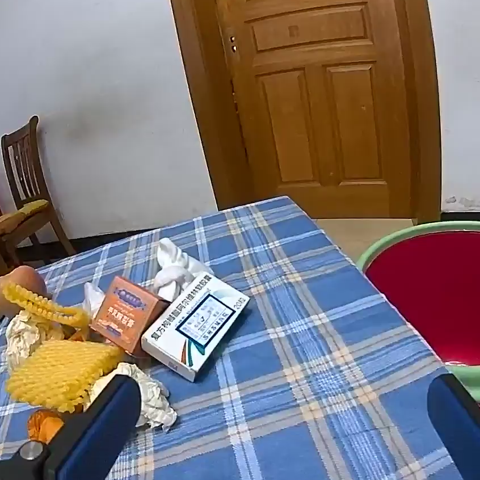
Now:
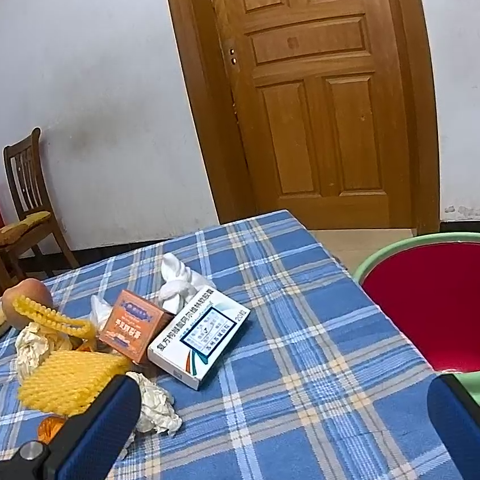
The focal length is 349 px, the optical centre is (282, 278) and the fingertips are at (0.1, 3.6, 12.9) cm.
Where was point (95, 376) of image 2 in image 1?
[85, 367]
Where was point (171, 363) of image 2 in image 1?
[166, 353]
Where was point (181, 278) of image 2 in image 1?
[178, 264]
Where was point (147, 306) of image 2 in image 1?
[141, 293]
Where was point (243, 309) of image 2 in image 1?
[242, 297]
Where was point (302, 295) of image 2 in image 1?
[304, 283]
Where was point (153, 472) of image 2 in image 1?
[146, 470]
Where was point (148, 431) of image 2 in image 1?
[141, 425]
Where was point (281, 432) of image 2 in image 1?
[282, 428]
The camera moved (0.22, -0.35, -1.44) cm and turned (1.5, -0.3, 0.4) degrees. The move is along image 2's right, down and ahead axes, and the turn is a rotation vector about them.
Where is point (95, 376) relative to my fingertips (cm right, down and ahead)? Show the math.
Same point in image 1: (85, 367)
Lens distortion: too large to triangulate
Estimated depth ~ 22.3 cm
Right of the camera ~ -13.8 cm
Down from the camera ~ 7.2 cm
From the fingertips = (right, down, depth) - fingertips = (-13.8, 7.2, 22.3) - (0.1, 3.6, 12.9) = (-13.9, 3.6, 9.4) cm
Is that point where the fingertips would close? no
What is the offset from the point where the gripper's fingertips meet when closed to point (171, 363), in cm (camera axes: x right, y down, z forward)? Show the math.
Same point in image 1: (166, 353)
Lens distortion: small
Corrected for the turn = (166, 353) rotated by (-1.5, 0.3, -0.4) degrees = (168, 363)
Shift in x = 168 - 171 = -3 px, too small to triangulate
Estimated depth ~ 25.2 cm
Right of the camera ~ -8.5 cm
Down from the camera ~ 6.5 cm
From the fingertips = (right, down, depth) - fingertips = (-8.5, 6.5, 25.2) - (0.1, 3.6, 12.9) = (-8.6, 2.9, 12.3) cm
Is that point where the fingertips would close? no
